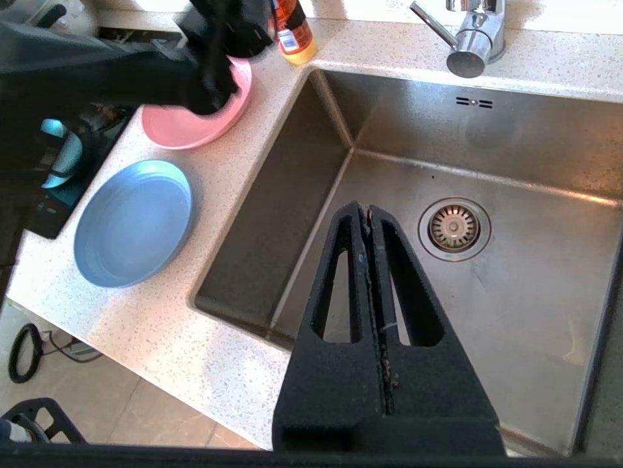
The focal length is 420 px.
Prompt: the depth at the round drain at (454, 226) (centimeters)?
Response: 67.5 centimeters

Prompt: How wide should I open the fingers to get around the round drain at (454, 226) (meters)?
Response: 0.110 meters

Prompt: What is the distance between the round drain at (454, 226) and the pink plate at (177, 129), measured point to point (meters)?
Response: 0.470 meters

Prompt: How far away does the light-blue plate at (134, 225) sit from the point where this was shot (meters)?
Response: 0.617 meters

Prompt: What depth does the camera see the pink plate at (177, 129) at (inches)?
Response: 26.3 inches

